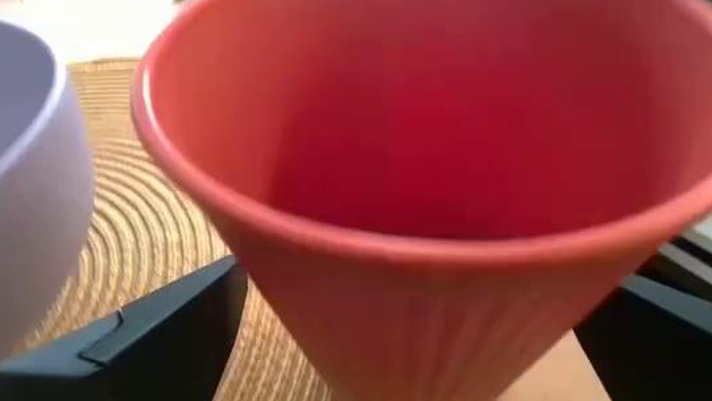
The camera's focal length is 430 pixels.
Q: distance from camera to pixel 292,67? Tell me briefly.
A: The depth is 8.7 centimeters.
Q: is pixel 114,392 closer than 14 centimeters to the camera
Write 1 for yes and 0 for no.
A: 1
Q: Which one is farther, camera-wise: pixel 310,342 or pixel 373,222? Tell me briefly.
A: Pixel 373,222 is farther.
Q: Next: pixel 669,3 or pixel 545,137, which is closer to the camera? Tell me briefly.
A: Pixel 669,3 is closest.
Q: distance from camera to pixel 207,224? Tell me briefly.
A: The depth is 17.6 centimeters.
